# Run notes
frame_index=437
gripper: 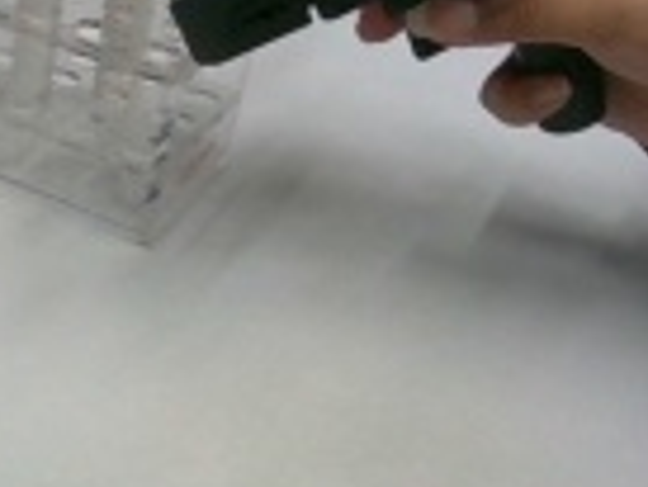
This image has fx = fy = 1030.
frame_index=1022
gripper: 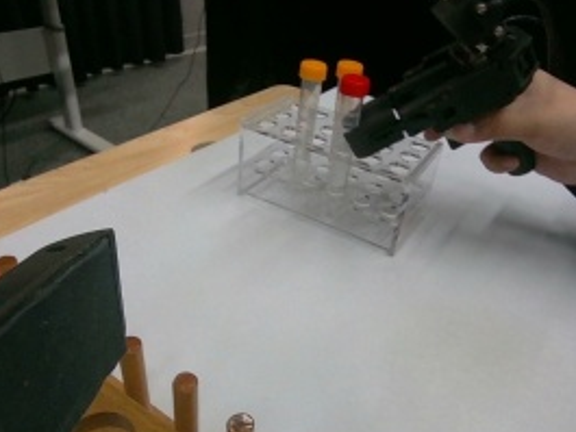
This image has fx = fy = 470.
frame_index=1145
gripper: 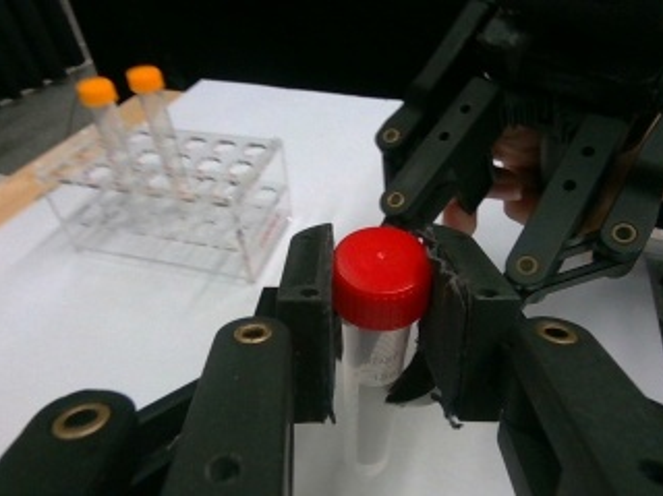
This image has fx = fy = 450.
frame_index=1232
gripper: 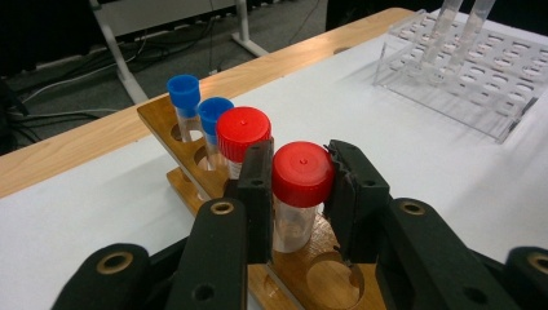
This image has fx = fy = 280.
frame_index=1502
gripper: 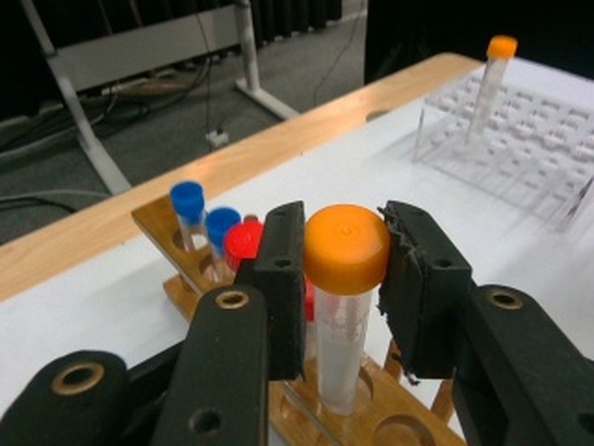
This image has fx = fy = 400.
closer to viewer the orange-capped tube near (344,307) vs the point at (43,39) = the orange-capped tube near (344,307)
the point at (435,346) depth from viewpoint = 0.078 meters
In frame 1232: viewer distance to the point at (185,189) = 0.232 meters
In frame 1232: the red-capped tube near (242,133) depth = 0.091 meters
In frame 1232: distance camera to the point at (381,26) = 0.537 meters
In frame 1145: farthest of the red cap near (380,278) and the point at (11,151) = the point at (11,151)
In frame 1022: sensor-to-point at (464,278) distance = 0.362 meters
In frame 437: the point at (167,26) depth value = 0.371 meters
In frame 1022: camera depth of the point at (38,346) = 0.066 meters
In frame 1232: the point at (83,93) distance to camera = 1.480 meters
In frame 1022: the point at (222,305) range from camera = 0.322 meters
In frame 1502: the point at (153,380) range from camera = 0.066 meters
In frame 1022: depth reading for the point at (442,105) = 0.312 meters
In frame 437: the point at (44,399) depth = 0.301 meters
